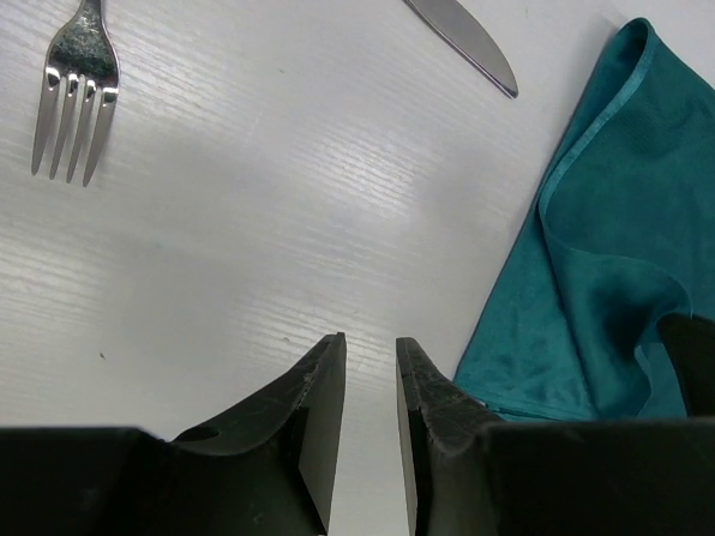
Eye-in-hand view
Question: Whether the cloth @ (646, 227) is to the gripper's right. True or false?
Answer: true

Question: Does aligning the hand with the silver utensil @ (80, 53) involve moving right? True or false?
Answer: false

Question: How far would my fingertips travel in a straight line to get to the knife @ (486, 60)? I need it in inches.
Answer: 6.7

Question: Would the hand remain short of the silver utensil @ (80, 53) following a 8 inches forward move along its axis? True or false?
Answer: false

